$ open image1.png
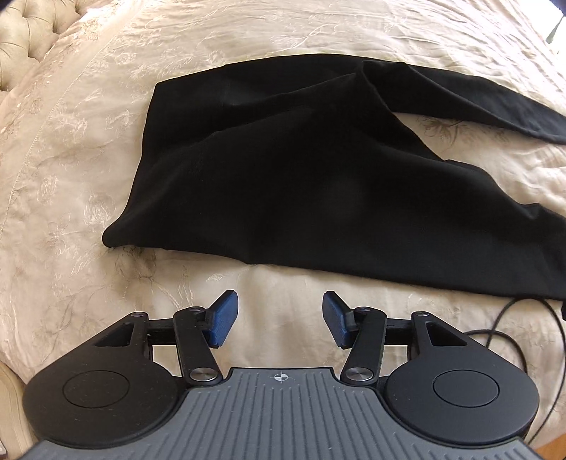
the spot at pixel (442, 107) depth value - 24.3 cm
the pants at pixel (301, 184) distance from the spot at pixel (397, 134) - 11.3 cm
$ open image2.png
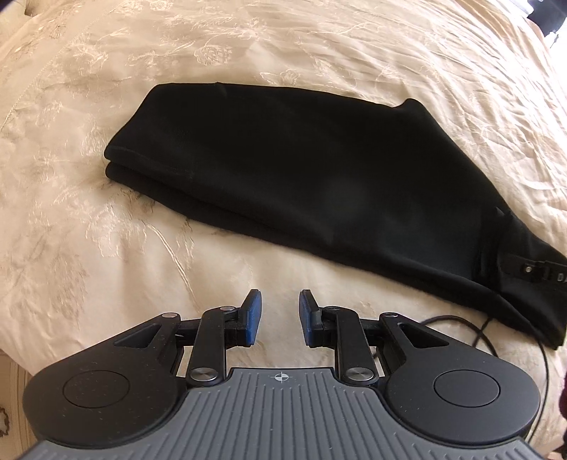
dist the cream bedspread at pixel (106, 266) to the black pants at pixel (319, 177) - 20.6 cm
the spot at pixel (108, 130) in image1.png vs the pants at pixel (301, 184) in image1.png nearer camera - the pants at pixel (301, 184) in image1.png
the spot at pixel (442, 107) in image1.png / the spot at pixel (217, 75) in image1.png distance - 29.6 cm
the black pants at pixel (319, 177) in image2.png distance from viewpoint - 22.9 cm
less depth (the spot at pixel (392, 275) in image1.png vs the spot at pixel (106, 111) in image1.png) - the spot at pixel (392, 275) in image1.png
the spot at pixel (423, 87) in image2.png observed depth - 29.3 cm
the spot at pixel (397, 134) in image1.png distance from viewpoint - 22.9 cm
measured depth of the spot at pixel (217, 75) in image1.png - 30.5 cm
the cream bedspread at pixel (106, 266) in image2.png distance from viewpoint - 19.2 cm
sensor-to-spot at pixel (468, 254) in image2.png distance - 22.4 cm
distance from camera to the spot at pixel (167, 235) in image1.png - 21.8 cm
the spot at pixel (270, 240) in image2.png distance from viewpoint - 21.1 cm
